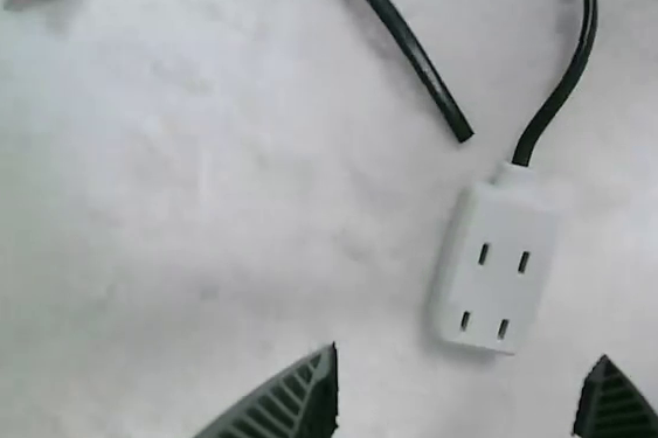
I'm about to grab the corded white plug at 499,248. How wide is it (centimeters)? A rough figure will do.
About 3 centimeters across.
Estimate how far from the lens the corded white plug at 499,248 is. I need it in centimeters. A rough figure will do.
Roughly 16 centimeters from the viewpoint.
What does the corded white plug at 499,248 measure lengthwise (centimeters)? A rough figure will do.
It's about 6 centimeters long.
